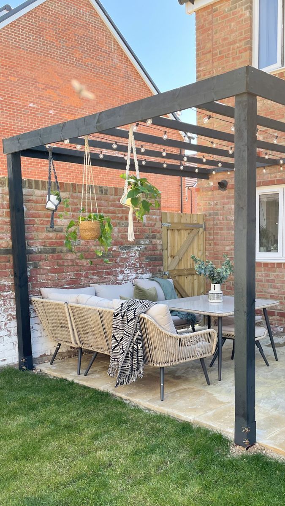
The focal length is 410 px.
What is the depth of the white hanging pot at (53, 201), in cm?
455.1
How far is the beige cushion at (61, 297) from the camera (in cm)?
462.1
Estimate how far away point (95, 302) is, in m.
4.156
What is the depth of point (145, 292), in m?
5.336
